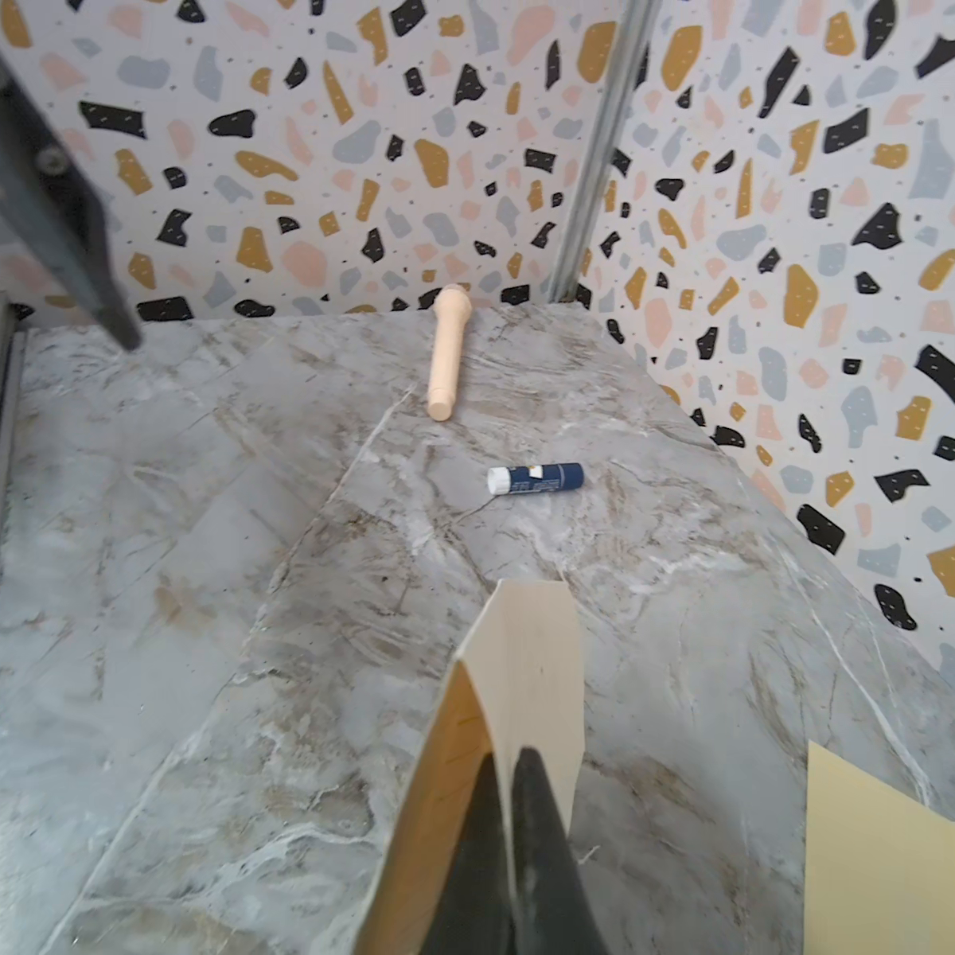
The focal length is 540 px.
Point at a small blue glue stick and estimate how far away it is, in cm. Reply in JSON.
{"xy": [531, 479], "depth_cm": 52.8}
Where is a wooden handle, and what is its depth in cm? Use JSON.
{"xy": [451, 306], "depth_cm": 68.9}
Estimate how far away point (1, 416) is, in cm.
46.4
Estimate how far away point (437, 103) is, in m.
0.664
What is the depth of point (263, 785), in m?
0.320
